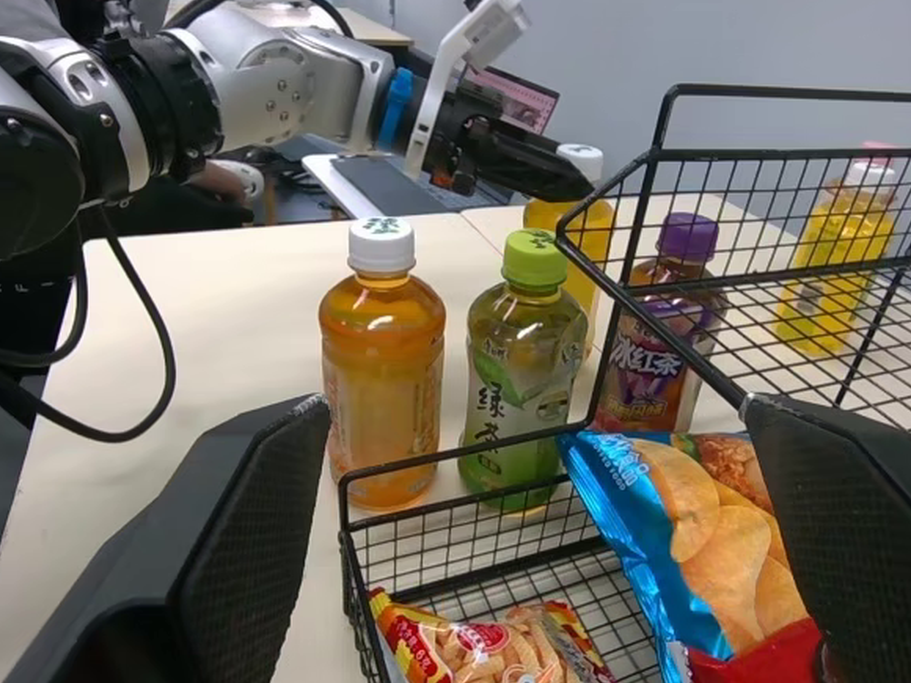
[INFO] the white cap at (x=382, y=242) grasp width (cm): 3
[INFO] d(the purple-capped bottle at (x=651, y=385), the white cap at (x=382, y=242)) (cm): 17
[INFO] the lime cap at (x=534, y=262) depth from viewpoint (cm): 27
[INFO] Euclidean distance the green-capped bottle at (x=528, y=328) to the lime cap at (x=534, y=262) (cm): 3
